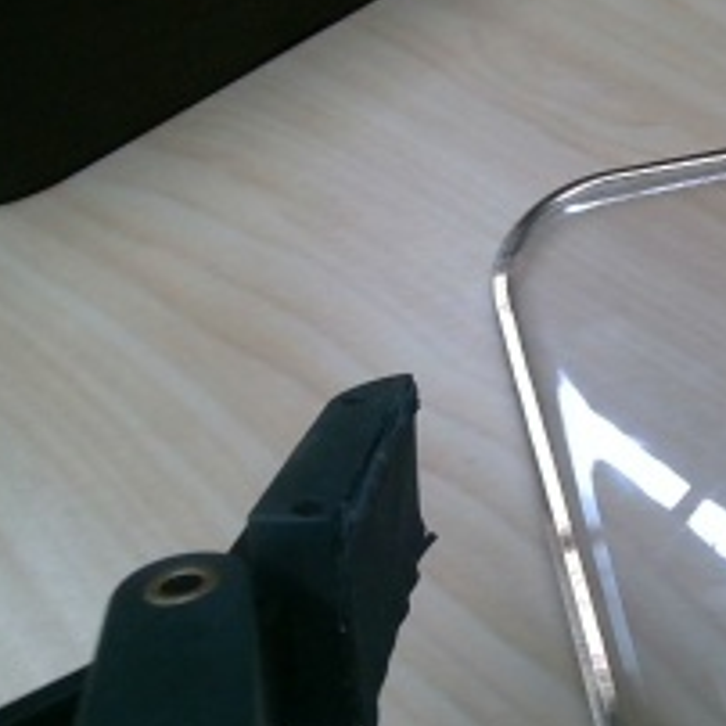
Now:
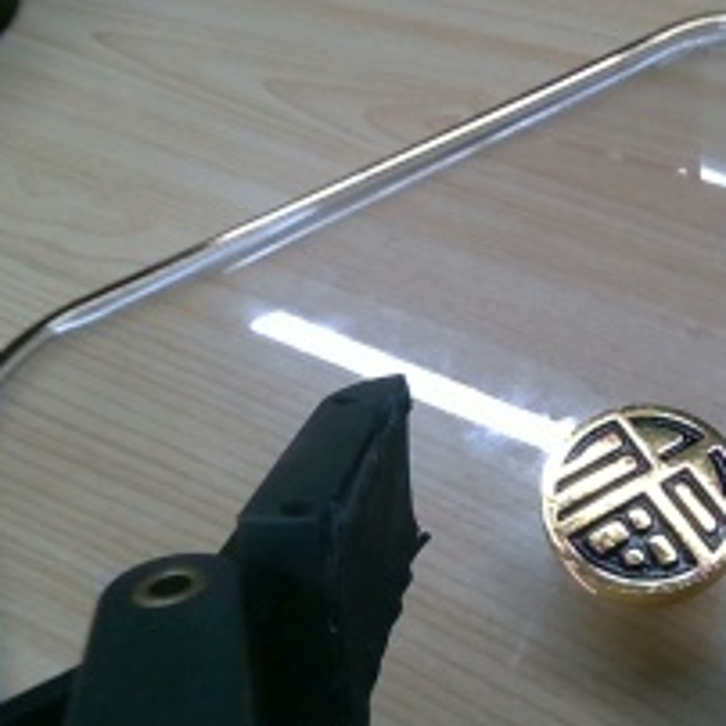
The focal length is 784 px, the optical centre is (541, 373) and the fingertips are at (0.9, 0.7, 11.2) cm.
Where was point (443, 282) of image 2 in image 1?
out of view
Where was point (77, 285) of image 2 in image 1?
[594, 161]
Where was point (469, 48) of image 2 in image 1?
out of view
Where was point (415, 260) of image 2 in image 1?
out of view
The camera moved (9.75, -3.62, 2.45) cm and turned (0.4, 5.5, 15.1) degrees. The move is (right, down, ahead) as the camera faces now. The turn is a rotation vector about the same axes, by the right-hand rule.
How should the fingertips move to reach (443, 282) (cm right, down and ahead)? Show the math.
Same point in image 1: out of view, so can't triangulate
Estimated depth ≈ 18.9 cm
Right of the camera = (x - centre x) * depth / focal length = (443 - 541) * 18.9 / 784 = -2.4 cm
Down from the camera = (y - centre y) * depth / focal length = (282 - 373) * 18.9 / 784 = -2.2 cm
From the fingertips = (right, down, depth) - fingertips = (-2.4, -2.2, 18.9) - (0.9, 0.7, 11.2) = (-3.3, -2.9, 7.7) cm
Between the fingers? no
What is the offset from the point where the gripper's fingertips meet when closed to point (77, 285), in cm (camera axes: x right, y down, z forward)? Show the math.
Same point in image 1: (594, 161)
Lens distortion: small
Without the rotation = (594, 161) rotated by (-0.4, -5.5, -15.1) degrees = (463, 170)
Disparity in x = 463 - 77 = 386 px
Pixels from centre = 463 - 541 = -78 px
Depth = (focal length * move right - pixels from centre * move ahead) / disparity = (784 * 9.75 - (-78) * 2.45) / 386 = (7644 - (-191.1)) / 386 = 7835.1 / 386 = 20.3 cm
Right of the camera = (x - centre x) * depth / focal length = (77 - 541) * 20.3 / 784 = -12.0 cm
Down from the camera = (y - centre y) * depth / focal length = (285 - 373) * 20.3 / 784 = -2.3 cm
From the fingertips = (right, down, depth) - fingertips = (-12.0, -2.3, 20.3) - (0.9, 0.7, 11.2) = (-12.9, -3.0, 9.1) cm
Between the fingers? no
